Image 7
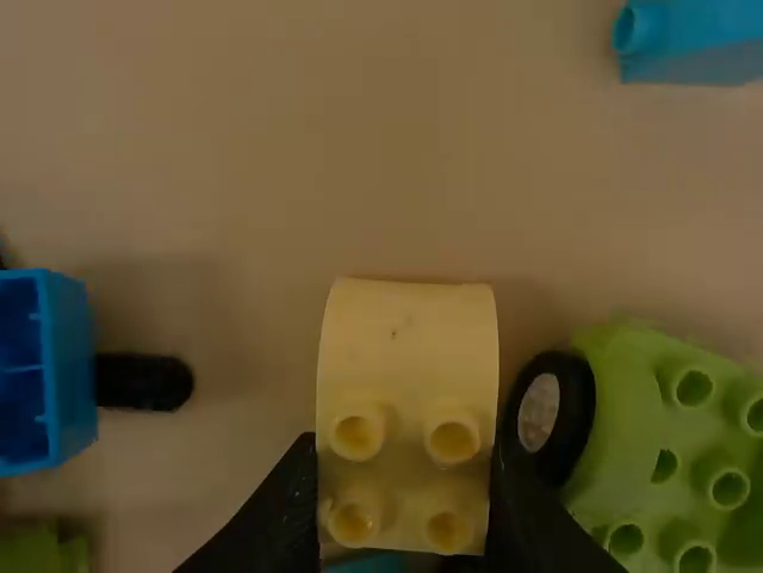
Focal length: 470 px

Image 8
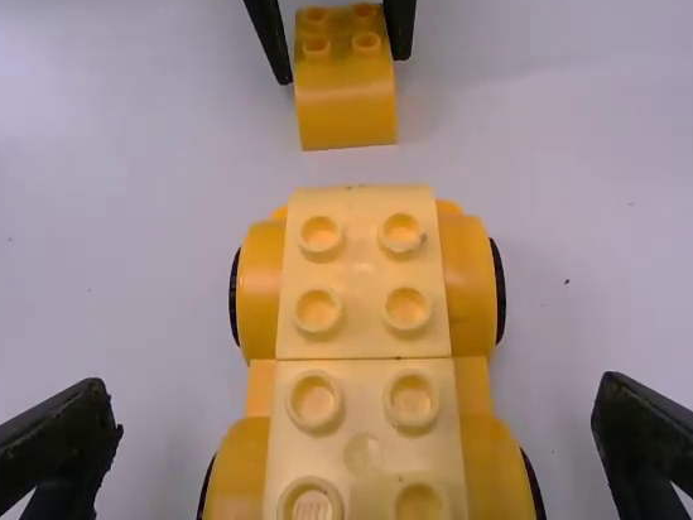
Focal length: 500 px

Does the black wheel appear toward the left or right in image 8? right
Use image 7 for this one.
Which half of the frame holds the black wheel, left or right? right
